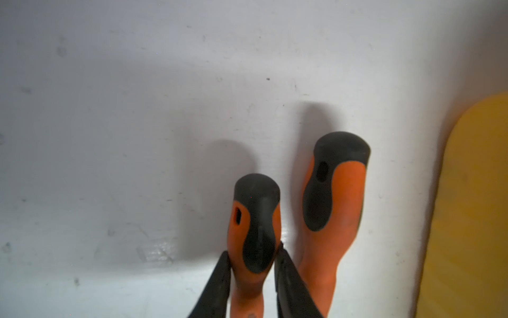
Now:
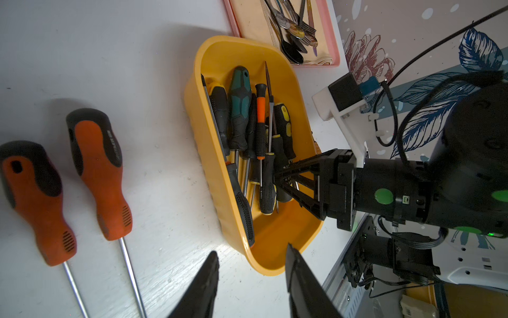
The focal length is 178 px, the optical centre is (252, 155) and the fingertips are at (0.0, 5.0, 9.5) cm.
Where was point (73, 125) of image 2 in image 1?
[335, 160]
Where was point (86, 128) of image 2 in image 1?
[350, 173]
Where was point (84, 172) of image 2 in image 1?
[320, 231]
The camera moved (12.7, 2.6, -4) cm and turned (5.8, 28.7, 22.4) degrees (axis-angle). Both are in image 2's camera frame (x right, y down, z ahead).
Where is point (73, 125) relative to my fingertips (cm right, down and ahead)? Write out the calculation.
In image 1: (335, 160)
Lens distortion: small
With the camera's turn undone = (335, 160) rotated by (-5.8, -28.7, -22.4) degrees = (242, 164)
Shift in x = 242 − 73 = 169 px
Pixels from centre = 242 − 252 = -10 px
Depth = (focal length × move right − pixels from centre × move ahead) / shift = (178 × 12.7 − (-10) × (-4)) / 169 = (2260.6 − 40) / 169 = 2220.6 / 169 = 13.1 cm
Right of the camera = (x − centre x) × depth / focal length = (73 − 252) × 13.1 / 178 = -13.2 cm
Down from the camera = (y − centre y) × depth / focal length = (125 − 155) × 13.1 / 178 = -2.2 cm
From the fingertips = (right, down, depth) − fingertips = (-13.2, -2.2, 13.1) − (0.0, 5.0, 9.5) = (-13.2, -7.2, 3.6) cm
Between the fingers? no
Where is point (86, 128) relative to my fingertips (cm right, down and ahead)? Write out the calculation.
In image 1: (350, 173)
Lens distortion: small
With the camera's turn undone = (350, 173) rotated by (-5.8, -28.7, -22.4) degrees = (257, 170)
Shift in x = 257 − 86 = 171 px
Pixels from centre = 257 − 252 = 5 px
Depth = (focal length × move right − pixels from centre × move ahead) / shift = (178 × 12.7 − 5 × (-4)) / 171 = (2260.6 − (-20)) / 171 = 2280.6 / 171 = 13.3 cm
Right of the camera ≈ -12.5 cm
Down from the camera ≈ -1.9 cm
From the fingertips = (right, down, depth) − fingertips = (-12.5, -1.9, 13.3) − (0.0, 5.0, 9.5) = (-12.5, -6.9, 3.8) cm
Between the fingers? no
